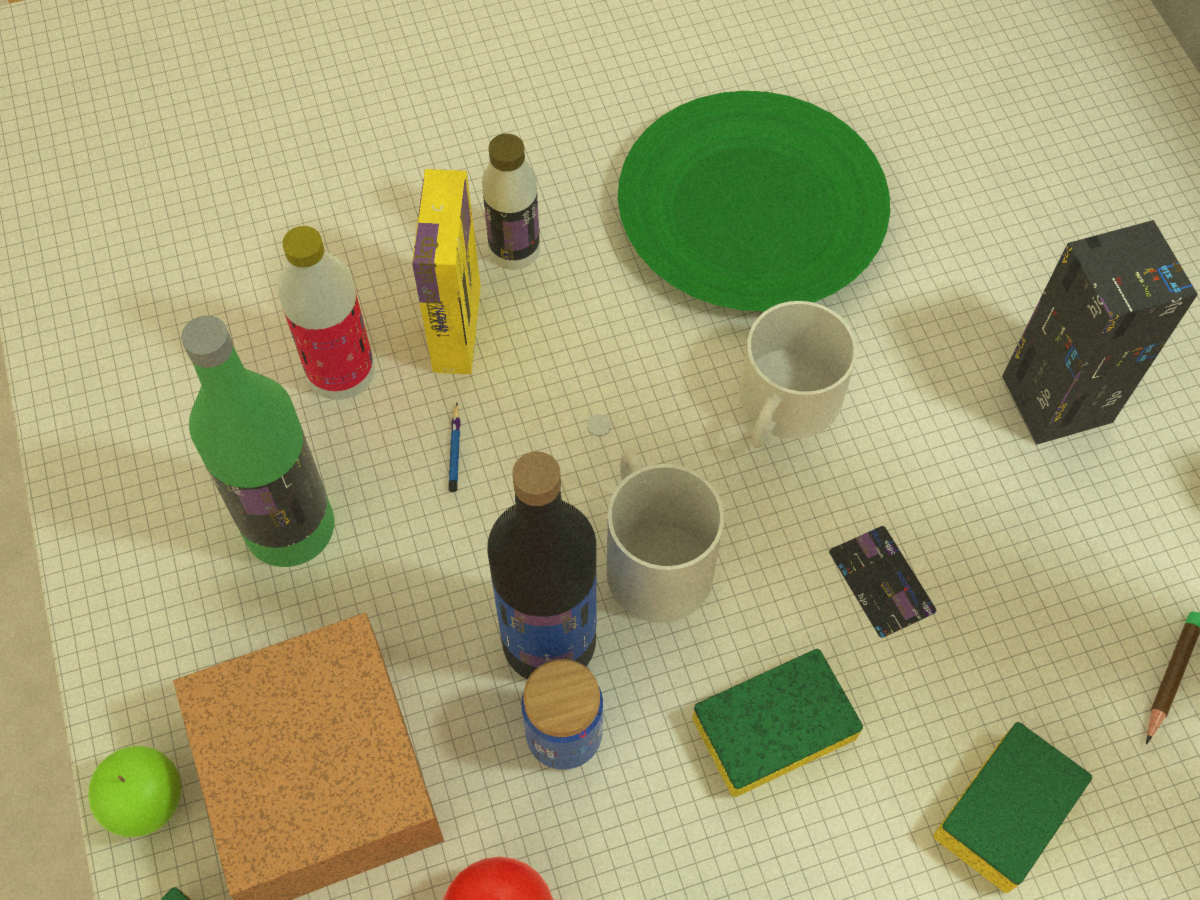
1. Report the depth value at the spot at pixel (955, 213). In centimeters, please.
137.7
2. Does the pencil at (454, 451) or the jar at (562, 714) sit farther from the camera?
pencil
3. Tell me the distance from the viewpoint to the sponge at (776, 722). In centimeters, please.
111.9
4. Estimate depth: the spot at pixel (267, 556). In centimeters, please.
119.4
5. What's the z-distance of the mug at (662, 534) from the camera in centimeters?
122.0
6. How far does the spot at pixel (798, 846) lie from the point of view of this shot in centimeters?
110.7
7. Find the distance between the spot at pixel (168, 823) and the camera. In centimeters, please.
111.3
